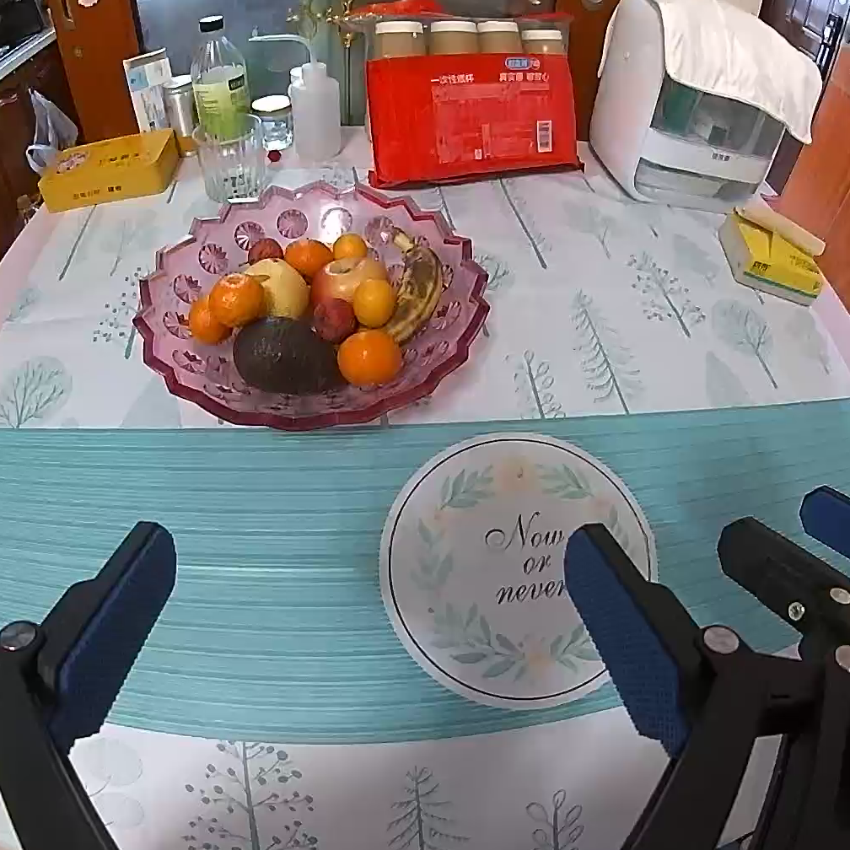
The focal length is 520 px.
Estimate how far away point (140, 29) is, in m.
0.567
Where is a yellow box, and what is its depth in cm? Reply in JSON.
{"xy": [139, 164], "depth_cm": 56.2}
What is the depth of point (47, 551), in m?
0.326
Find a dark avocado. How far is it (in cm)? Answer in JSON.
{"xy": [280, 354], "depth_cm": 36.0}
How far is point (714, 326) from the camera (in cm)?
46.5
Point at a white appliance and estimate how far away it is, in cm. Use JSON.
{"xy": [673, 141], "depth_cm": 50.1}
